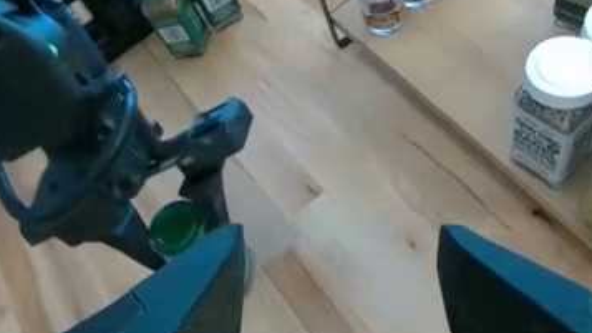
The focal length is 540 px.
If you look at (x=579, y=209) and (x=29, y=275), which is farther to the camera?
(x=29, y=275)

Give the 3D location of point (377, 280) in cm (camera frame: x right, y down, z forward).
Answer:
(6.6, 9.2, 43.7)

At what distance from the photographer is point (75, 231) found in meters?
0.318

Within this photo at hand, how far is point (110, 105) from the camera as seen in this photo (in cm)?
32.6

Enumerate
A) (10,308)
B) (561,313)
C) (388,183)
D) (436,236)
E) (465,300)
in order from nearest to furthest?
1. (561,313)
2. (465,300)
3. (436,236)
4. (388,183)
5. (10,308)

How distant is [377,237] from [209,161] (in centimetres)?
17.8

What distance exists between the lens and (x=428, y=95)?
0.458m

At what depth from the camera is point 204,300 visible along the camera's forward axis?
2.97 inches

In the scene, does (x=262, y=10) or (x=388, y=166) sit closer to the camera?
(x=388, y=166)

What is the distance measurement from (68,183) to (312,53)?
0.342 m

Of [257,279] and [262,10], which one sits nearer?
[257,279]

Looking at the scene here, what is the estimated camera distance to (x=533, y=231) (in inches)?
16.57

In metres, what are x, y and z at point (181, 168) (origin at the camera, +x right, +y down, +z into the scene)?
(-0.075, 0.001, 0.355)

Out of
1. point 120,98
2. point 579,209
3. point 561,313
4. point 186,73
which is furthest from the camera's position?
point 186,73

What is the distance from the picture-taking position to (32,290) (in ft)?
1.746

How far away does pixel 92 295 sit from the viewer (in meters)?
0.508

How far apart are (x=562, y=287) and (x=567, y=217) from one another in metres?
0.339

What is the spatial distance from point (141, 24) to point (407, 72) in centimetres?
36.0

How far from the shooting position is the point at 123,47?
0.672m

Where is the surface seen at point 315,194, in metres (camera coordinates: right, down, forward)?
(0.018, 0.025, 0.493)

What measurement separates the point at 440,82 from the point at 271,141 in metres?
0.174

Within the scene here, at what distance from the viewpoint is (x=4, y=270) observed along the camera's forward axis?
55.5 cm

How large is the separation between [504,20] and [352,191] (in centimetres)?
20.3
